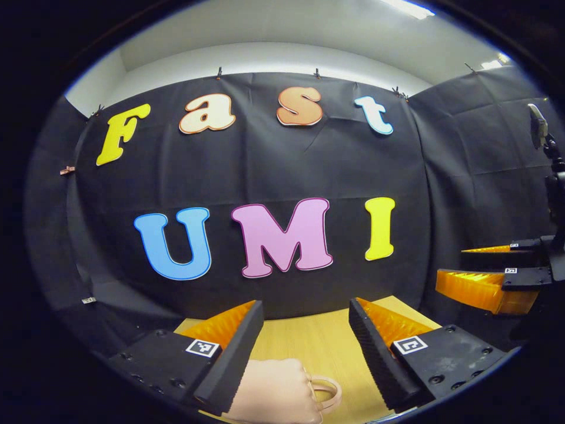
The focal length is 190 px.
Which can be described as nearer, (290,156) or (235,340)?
(235,340)

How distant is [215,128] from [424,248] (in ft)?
3.352

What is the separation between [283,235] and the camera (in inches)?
23.69

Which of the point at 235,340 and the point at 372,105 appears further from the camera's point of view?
the point at 372,105

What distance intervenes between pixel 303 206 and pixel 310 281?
303 millimetres

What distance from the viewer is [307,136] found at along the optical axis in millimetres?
607

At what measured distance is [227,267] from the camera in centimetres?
59.7

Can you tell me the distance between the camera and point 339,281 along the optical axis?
0.628 meters

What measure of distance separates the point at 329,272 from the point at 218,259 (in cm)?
38.9

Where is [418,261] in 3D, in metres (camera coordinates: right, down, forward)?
(0.598, 0.250, 0.653)

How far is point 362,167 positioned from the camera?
2.047 feet

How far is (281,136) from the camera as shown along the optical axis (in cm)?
60.1

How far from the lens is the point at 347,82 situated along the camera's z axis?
609 millimetres

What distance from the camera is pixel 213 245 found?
1.939ft

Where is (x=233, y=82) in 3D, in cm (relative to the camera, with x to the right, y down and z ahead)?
(-22.1, -59.7, 58.1)

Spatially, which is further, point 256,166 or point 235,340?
point 256,166

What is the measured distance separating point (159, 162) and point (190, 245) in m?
0.361

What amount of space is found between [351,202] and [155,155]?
0.758 meters

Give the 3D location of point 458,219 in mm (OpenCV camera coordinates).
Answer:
(687, 29, 501)

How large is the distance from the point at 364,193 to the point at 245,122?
20.31 inches

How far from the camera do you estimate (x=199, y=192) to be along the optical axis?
582 millimetres
